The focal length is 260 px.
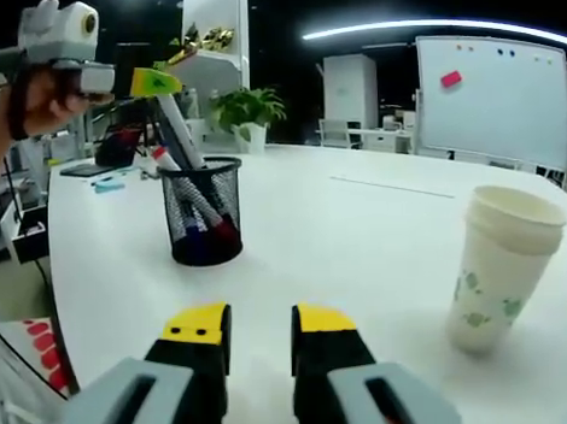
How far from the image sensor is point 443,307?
0.17 metres

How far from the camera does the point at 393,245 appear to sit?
0.28 meters

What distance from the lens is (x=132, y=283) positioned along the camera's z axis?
202 mm

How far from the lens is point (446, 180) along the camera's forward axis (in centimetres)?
57.1

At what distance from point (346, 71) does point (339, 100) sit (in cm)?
76.2

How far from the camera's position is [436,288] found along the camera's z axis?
0.630ft

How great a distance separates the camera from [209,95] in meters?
1.35

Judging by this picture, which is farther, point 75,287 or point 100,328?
point 75,287

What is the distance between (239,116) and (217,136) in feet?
0.71

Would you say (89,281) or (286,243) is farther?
(286,243)

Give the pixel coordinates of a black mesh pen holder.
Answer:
(202,210)

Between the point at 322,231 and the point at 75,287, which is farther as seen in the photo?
the point at 322,231

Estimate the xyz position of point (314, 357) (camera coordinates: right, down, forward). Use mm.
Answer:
(11, 49, 74)

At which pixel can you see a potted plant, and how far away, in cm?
[247, 115], 101.5 cm

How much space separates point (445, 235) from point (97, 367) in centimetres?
38.1

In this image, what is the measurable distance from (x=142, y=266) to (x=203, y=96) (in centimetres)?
139.3

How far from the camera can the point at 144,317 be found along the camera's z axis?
16.3cm

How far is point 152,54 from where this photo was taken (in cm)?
106.7

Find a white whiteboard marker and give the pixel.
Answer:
[180, 135]

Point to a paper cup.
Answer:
[497,268]

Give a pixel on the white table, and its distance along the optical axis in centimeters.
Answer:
(346, 243), 28.9 centimeters

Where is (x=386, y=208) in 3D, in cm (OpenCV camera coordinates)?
(16.9, -0.2, 39.3)
